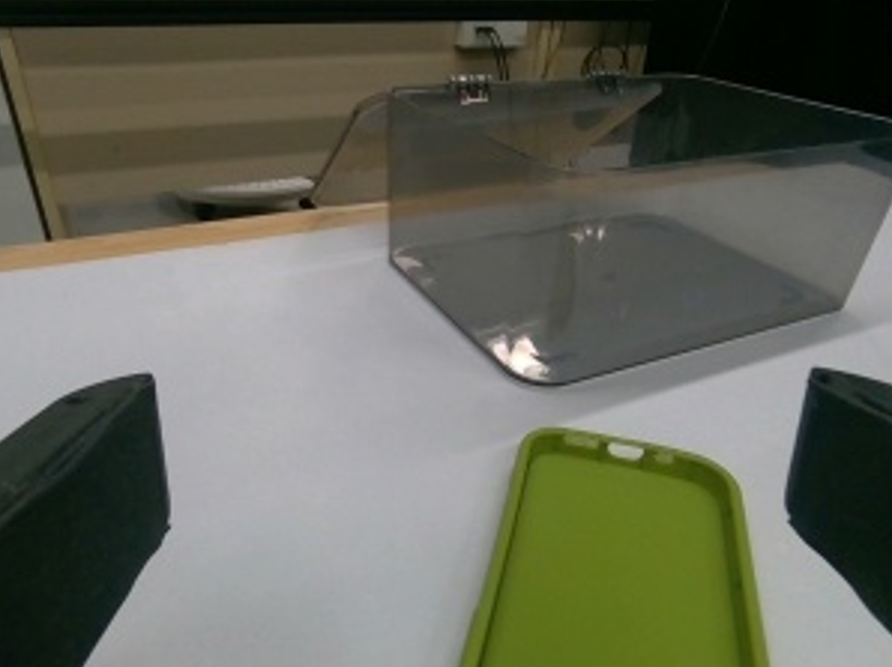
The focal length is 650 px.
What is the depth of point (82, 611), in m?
0.069
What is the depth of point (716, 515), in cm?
22.2
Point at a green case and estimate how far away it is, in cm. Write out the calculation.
Position in the image: (615, 629)
Opposite edges: (489, 572), (749, 572)
Size in pixels = 749 − 489 = 260 px
Real size ≈ 7.9 cm
Distance = focal length × real size ÷ size in pixels = 650 × 7.9 ÷ 260 = 19.8 cm
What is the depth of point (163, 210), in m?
1.538
